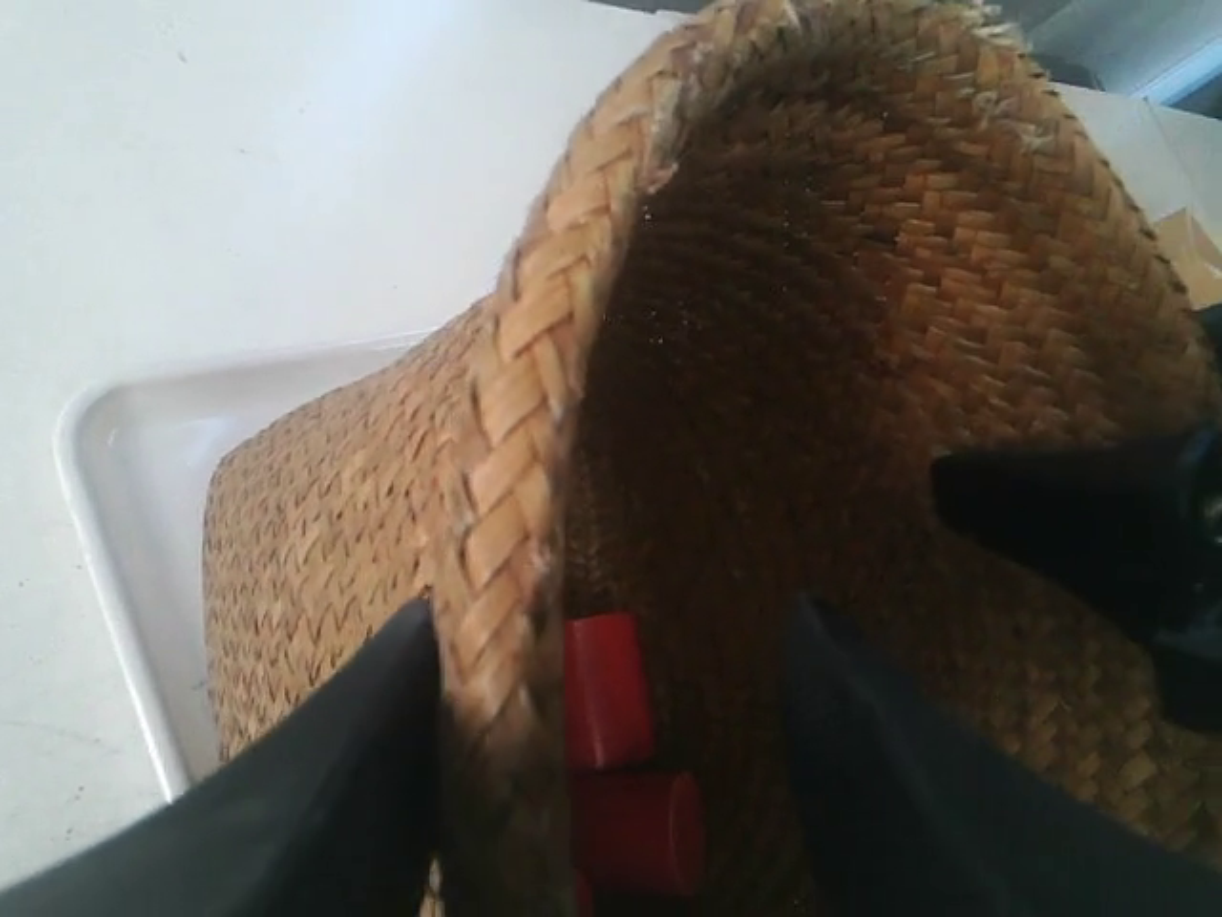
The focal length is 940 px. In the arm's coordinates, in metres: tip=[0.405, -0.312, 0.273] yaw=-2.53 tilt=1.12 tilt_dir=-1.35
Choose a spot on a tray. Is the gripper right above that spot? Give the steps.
Tray: pixel (115, 497)
Going straight down, the gripper lands at: (83, 908)
Offset right in the picture ≈ -0.029 m (measured in the arm's xy plane; from this camera angle, the point appears right of the landing spot)
Offset up in the picture ≈ 0.126 m
Picture right, in the arm's axes = (cos(yaw), sin(yaw)) = (cos(-2.53), sin(-2.53)) = (-0.819, -0.574)
Picture up, in the arm's axes = (-sin(yaw), cos(yaw)) = (0.574, -0.819)
Move = offset right * picture right + offset up * picture up = -0.029 * (-0.819, -0.574) + 0.126 * (0.574, -0.819) = (0.096, -0.087) m
New position = tip + move = (0.405, -0.312) + (0.096, -0.087) = (0.501, -0.399) m
Length of the move = sqrt(0.096^2 + (-0.087)^2) = 0.130 m
Lined up (within 0.02 m)? 0.130 >= 0.02, so no
